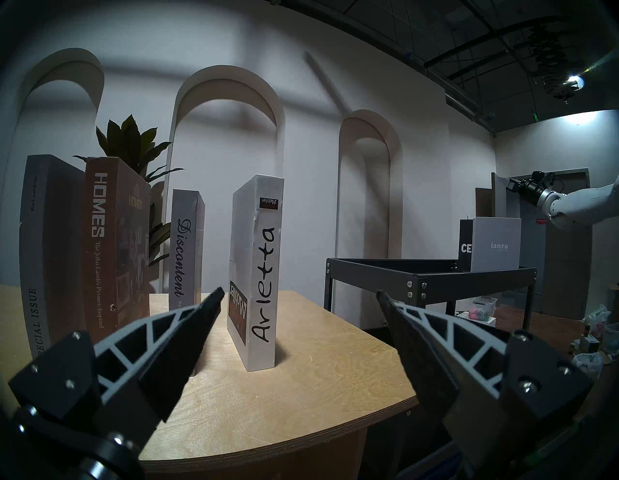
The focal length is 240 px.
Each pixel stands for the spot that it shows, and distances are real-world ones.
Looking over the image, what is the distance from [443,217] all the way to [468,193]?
3.623 ft

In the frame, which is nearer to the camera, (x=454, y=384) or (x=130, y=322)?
(x=454, y=384)

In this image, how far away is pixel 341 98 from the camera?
1.996 meters

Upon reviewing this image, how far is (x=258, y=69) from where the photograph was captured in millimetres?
1666

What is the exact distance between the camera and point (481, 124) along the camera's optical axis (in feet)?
11.217

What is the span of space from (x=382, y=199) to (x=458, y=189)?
151.8 centimetres

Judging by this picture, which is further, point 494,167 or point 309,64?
point 494,167

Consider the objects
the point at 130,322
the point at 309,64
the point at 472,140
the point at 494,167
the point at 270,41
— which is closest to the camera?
the point at 130,322

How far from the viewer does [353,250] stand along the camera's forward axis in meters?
2.281

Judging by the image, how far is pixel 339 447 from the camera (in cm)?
25.3

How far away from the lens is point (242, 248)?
14.24 inches

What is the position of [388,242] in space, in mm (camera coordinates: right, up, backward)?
(900, -43, -2463)

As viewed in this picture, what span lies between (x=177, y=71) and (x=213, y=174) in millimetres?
757

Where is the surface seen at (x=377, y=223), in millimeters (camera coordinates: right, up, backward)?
(761, 151, -2407)

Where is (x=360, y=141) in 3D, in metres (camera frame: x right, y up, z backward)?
(0.573, 0.980, -2.318)

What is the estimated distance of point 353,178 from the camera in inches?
89.81

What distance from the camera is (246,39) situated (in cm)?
161.8

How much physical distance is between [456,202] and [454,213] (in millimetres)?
161

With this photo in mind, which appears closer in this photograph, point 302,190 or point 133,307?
point 133,307

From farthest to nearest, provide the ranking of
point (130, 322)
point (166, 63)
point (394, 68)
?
point (394, 68) → point (166, 63) → point (130, 322)

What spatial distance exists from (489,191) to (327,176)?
309.7cm

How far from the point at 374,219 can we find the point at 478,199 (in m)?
2.144

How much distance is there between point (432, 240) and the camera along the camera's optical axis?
8.202ft
